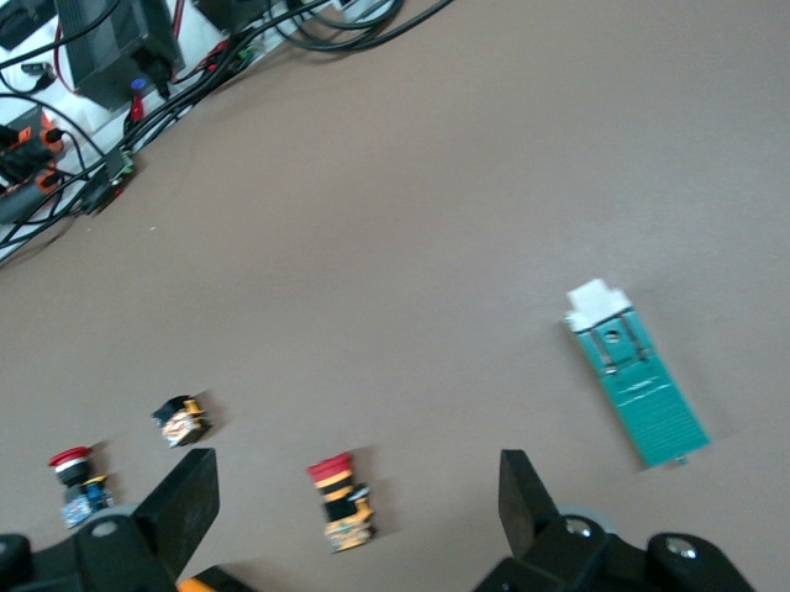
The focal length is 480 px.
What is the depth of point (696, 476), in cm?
33.6
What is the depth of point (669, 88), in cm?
37.6
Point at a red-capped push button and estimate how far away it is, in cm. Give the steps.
Pixel: (337, 505)
Edge pixels: (332, 458), (356, 546)
Span in pixels = sqrt((356 - 332)**2 + (546 - 458)**2) = 91 px
Real span ~ 7.3 cm
Depth = focal length * real span / span in pixels = 480 * 7.3 / 91 = 38.5 cm
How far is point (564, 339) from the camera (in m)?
0.379
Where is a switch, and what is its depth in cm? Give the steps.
Pixel: (635, 374)
Edge pixels: (581, 286), (683, 461)
Span in pixels = sqrt((683 - 581)**2 + (461 - 286)**2) = 203 px
Real span ~ 13.5 cm
Depth = focal length * real span / span in pixels = 480 * 13.5 / 203 = 31.9 cm
